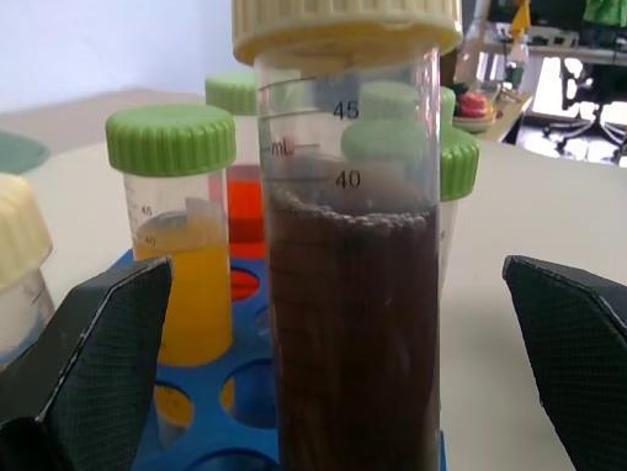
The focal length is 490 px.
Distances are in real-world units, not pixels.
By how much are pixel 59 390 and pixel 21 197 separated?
1.29 inches

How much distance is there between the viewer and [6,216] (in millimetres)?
68

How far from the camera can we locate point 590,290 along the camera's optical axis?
0.249 ft

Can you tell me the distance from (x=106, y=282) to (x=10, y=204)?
0.018 m

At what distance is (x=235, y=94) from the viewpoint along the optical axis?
178mm

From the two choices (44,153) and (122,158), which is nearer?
(122,158)

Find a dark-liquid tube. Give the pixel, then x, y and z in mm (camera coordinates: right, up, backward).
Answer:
[355,340], at (6, -16, -76)

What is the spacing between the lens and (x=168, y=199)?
124 millimetres

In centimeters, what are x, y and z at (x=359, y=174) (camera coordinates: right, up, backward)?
(0.7, 0.9, -7.3)

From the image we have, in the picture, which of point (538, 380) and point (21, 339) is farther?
point (538, 380)

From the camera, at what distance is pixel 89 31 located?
2.247ft

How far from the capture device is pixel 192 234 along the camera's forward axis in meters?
0.132

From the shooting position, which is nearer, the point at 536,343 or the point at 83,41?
the point at 536,343

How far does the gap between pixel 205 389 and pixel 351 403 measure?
74mm

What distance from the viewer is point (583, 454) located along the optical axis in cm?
7.6

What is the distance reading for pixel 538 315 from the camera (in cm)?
9.0

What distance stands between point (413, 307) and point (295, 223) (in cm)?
2.3

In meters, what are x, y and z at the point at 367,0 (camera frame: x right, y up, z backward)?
(0.007, 0.032, -0.067)
